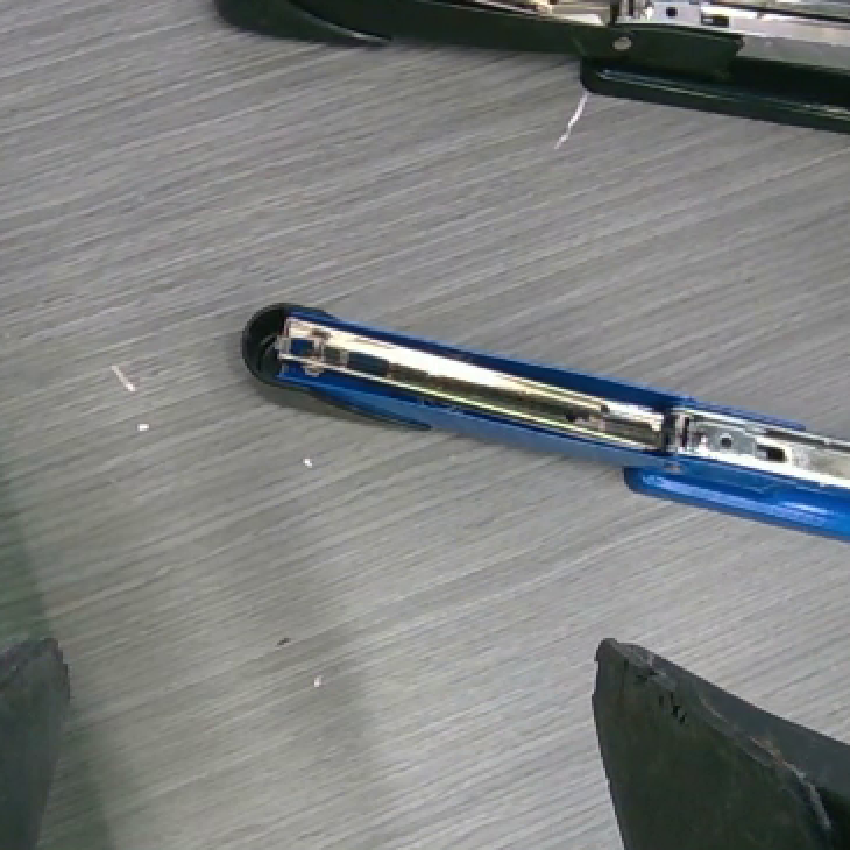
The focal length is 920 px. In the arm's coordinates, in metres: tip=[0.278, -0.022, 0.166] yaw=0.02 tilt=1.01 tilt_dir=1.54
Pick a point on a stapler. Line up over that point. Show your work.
Stapler: at (823, 66)
Where the gripper would land: (291, 666)
Offset right in the image ≈ 0.188 m
Offset up in the image ≈ 0.213 m
Image right, in the arm's axes = (cos(yaw), sin(yaw)) = (cos(0.02), sin(0.02)) = (1.000, 0.020)
Image up, in the arm's axes = (-sin(yaw), cos(yaw)) = (-0.020, 1.000)
Move = offset right × image right + offset up × image up = 0.188 × (1.000, 0.020) + 0.213 × (-0.020, 1.000) = (0.184, 0.217) m
Target = tip + move = (0.278, -0.022) + (0.184, 0.217) = (0.462, 0.195) m
Length of the move = √(0.184² + 0.217²) = 0.285 m
Already lined up (within 0.02 m)? 0.285 ≥ 0.02, so no
